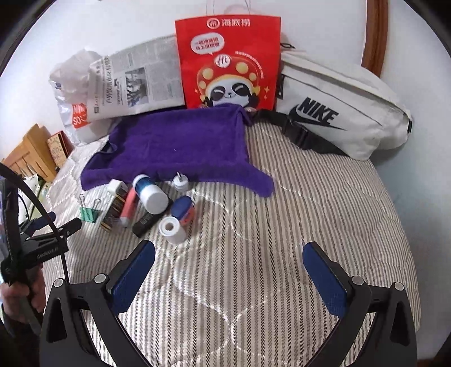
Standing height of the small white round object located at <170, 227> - 2.9 cm
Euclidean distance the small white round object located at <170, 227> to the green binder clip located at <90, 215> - 17.8 cm
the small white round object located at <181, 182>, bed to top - 2.9 cm
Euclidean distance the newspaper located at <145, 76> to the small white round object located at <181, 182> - 31.2 cm
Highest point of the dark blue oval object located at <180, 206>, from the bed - 3.2 cm
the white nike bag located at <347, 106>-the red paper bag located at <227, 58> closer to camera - the white nike bag
